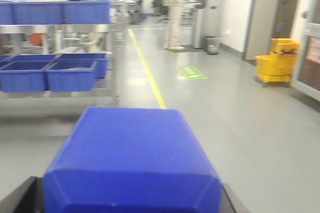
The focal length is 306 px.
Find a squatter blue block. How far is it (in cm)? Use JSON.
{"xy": [132, 149], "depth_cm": 9.1}
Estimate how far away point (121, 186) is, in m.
0.076
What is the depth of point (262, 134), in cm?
253.3
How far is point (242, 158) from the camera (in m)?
2.117
